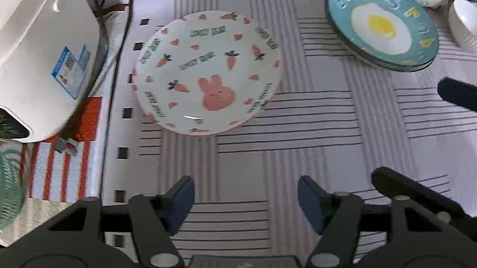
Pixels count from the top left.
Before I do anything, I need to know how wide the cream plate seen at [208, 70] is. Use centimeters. 20
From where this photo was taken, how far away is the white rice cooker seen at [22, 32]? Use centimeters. 21
